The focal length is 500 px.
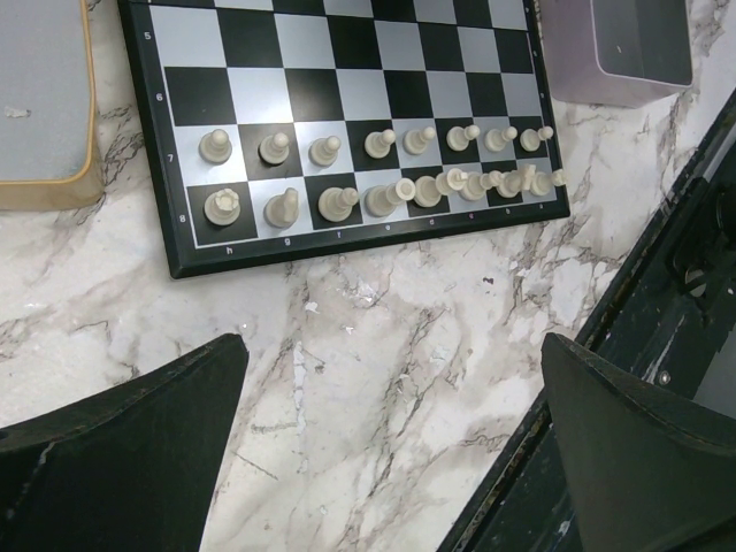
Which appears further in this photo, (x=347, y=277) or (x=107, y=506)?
(x=347, y=277)

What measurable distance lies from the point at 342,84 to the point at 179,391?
0.795 feet

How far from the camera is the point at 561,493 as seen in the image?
37.2cm

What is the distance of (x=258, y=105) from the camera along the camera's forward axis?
0.286 metres

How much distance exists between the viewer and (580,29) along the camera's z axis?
35.4 cm

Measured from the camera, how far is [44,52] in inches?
10.44

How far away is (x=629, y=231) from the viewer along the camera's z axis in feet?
1.372

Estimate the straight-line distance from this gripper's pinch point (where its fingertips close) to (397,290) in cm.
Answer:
18.2

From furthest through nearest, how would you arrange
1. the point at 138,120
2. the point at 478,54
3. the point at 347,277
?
1. the point at 478,54
2. the point at 347,277
3. the point at 138,120

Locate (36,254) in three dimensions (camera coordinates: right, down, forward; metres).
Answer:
(-0.162, -0.010, 0.259)

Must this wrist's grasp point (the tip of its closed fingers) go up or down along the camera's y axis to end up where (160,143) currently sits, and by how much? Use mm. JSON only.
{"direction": "up", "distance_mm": 89}

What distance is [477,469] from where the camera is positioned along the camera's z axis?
346mm

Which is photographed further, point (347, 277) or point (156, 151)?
point (347, 277)

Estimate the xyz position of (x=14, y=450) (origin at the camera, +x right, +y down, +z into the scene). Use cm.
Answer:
(-4.7, 2.3, 7.0)

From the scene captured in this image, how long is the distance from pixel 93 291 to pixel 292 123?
0.138 m

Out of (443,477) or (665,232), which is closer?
(443,477)

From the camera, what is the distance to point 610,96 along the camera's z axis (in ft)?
1.262

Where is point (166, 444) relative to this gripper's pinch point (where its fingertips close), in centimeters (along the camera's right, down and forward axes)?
(-4.8, 1.4, -4.4)

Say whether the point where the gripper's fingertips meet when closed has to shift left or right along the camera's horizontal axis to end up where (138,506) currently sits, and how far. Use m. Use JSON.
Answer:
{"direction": "left", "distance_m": 0.049}

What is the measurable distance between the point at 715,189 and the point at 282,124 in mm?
423

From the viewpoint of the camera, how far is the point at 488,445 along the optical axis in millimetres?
350

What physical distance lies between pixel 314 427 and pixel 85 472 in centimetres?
23.3

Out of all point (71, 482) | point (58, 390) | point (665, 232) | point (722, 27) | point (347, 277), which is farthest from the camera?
point (722, 27)

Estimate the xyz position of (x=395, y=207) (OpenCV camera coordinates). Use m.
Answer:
(0.017, -0.041, 0.301)

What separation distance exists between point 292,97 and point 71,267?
14.8cm

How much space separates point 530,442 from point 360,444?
5.47 inches

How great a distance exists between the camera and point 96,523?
0.271ft
